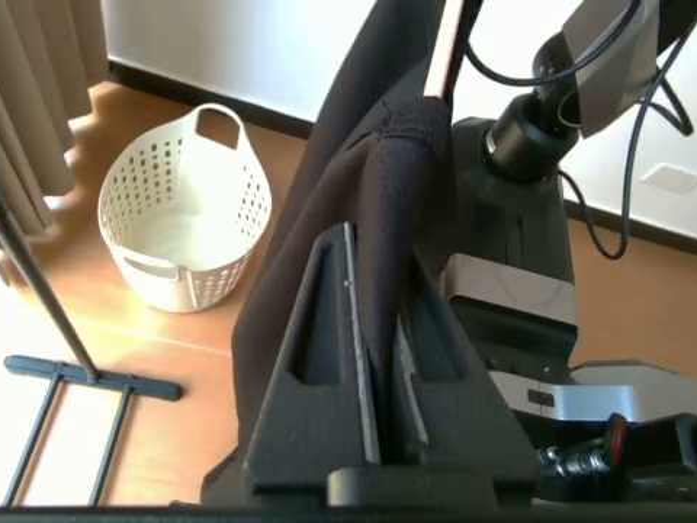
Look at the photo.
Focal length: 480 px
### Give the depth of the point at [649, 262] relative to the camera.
193.0 cm

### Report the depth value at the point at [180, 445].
111.6 cm

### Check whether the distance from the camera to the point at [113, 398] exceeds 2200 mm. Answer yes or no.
no

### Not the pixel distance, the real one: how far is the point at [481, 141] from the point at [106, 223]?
84.4 cm

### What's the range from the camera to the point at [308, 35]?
139.8 cm

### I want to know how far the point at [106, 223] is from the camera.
103.9 cm

